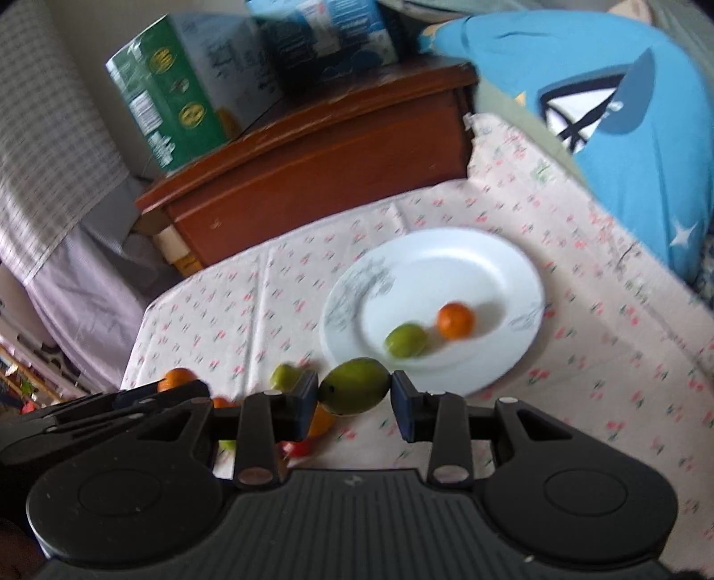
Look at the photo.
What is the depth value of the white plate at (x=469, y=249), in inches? 12.7 inches
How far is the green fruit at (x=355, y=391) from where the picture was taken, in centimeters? 13.6 centimeters
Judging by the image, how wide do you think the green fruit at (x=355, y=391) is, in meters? 0.032 meters
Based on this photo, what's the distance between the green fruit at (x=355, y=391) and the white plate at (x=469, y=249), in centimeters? 23.9 centimeters
